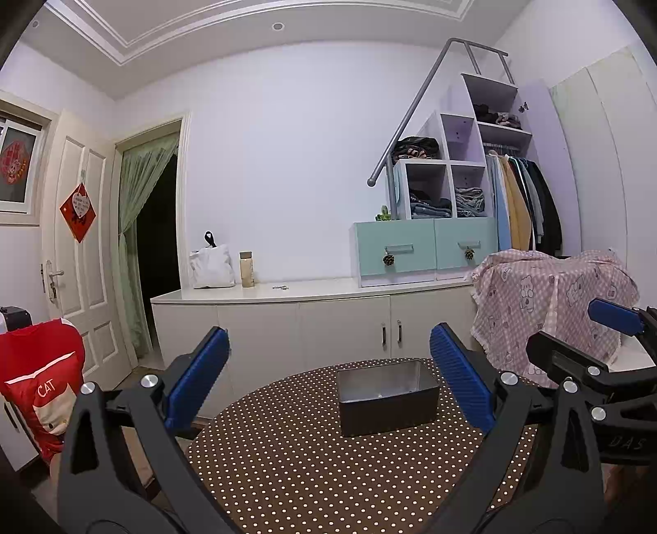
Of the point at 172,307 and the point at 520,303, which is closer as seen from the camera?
the point at 520,303

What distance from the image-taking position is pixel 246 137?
4.759ft

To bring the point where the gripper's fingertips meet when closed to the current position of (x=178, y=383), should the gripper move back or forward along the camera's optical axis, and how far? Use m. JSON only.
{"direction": "back", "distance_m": 0.065}

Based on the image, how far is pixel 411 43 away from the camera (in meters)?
1.415

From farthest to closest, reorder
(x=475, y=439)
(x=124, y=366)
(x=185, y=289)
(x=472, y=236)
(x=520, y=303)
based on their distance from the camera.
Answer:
(x=124, y=366) → (x=185, y=289) → (x=472, y=236) → (x=520, y=303) → (x=475, y=439)

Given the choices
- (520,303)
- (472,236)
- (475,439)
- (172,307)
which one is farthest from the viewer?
(472,236)

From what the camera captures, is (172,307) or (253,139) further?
(253,139)

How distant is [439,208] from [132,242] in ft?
8.094

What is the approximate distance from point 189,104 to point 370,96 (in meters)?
1.321

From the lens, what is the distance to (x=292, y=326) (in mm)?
1015

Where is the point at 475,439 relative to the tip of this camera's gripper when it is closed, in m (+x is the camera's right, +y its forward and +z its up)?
(0.194, 0.098, -0.211)

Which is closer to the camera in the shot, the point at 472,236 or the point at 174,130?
the point at 472,236

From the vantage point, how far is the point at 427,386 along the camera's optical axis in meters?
0.325

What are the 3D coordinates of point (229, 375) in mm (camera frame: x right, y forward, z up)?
(-466, 1021, -562)

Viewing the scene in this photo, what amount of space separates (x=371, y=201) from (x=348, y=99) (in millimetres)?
710

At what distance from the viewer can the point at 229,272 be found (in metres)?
1.405

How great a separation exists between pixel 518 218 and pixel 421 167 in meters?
0.567

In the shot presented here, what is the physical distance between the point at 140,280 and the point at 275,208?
5.426 ft

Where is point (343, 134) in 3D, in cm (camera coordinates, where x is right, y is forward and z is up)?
(8.4, 144.1, 73.3)

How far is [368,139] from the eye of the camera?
1.441m

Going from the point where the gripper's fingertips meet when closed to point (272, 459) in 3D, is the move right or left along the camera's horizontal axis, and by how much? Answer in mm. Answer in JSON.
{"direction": "left", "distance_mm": 73}

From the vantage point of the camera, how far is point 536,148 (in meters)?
1.064

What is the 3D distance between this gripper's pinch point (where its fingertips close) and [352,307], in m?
0.906

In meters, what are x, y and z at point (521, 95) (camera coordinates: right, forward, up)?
(1.243, 1.045, 1.028)

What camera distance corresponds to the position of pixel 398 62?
1427 millimetres

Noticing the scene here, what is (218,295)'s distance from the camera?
3.730ft

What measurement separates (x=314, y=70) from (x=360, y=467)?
1960 millimetres
